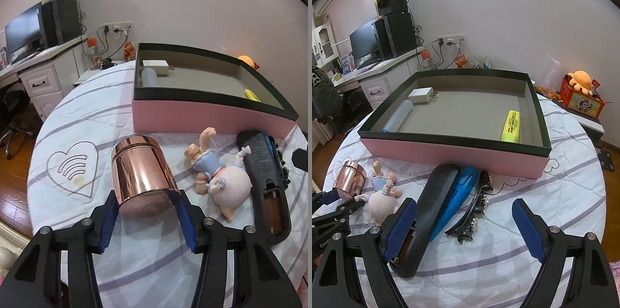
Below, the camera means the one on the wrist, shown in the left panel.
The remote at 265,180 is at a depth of 12.4 cm.
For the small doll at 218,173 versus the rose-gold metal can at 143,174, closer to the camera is the rose-gold metal can.
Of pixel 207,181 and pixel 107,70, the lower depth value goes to pixel 207,181.
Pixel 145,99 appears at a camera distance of 13.8 cm.
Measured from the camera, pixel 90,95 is 21.4 cm away.
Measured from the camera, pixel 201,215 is 8.4 cm away.
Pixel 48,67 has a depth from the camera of 53.0 cm.
